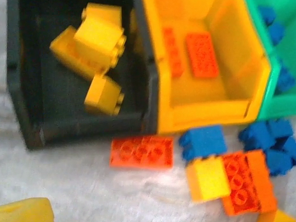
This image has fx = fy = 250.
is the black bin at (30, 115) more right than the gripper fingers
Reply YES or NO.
NO
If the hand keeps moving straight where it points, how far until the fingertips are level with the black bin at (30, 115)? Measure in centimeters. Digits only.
12
